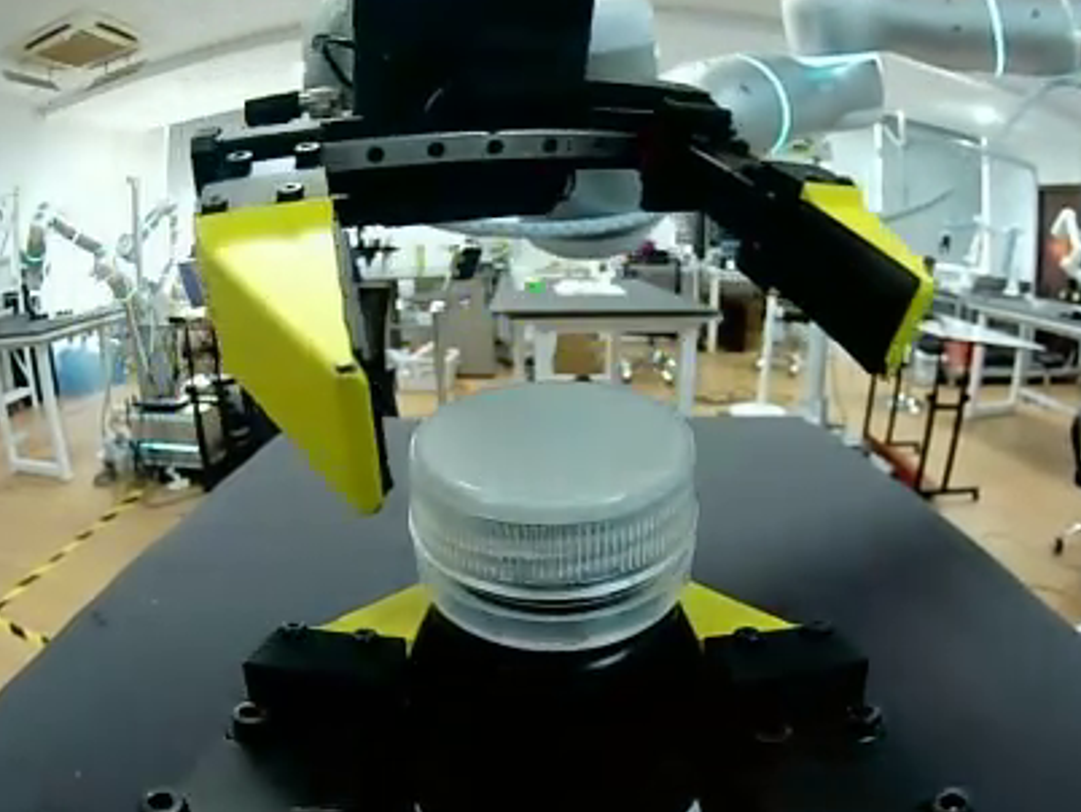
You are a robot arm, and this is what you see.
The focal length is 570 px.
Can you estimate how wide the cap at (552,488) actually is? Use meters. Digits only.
0.042
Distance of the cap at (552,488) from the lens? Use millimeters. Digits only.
74
